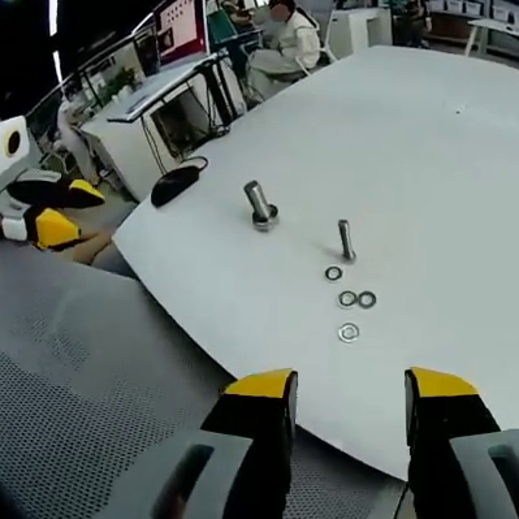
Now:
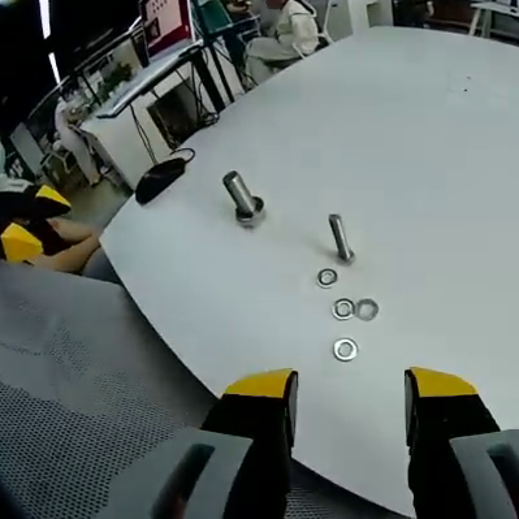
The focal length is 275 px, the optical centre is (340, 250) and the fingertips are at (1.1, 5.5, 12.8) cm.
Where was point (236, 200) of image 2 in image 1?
[254, 207]
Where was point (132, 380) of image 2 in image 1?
[146, 365]
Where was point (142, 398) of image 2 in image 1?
[155, 382]
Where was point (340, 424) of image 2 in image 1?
[343, 396]
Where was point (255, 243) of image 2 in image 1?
[268, 245]
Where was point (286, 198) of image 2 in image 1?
[299, 205]
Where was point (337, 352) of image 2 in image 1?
[341, 335]
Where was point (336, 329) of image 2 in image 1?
[340, 316]
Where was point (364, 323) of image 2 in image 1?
[365, 311]
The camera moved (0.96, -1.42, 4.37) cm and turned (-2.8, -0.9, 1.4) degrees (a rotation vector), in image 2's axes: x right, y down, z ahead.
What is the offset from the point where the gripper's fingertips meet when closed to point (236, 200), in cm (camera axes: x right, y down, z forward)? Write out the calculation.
In image 1: (254, 207)
Lens distortion: too large to triangulate
Depth by eye ≈ 27.8 cm
Right of the camera ≈ -11.3 cm
Down from the camera ≈ -5.4 cm
From the fingertips = (right, down, depth) - fingertips = (-11.3, -5.4, 27.8) - (1.1, 5.5, 12.8) = (-12.4, -10.9, 15.0) cm
Between the fingers? no
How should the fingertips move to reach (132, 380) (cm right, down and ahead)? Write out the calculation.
In image 1: (146, 365)
Lens distortion: too large to triangulate
Depth by eye ≈ 20.9 cm
Right of the camera ≈ -22.8 cm
Down from the camera ≈ 14.2 cm
From the fingertips = (right, down, depth) - fingertips = (-22.8, 14.2, 20.9) - (1.1, 5.5, 12.8) = (-23.9, 8.7, 8.1) cm
Between the fingers? no
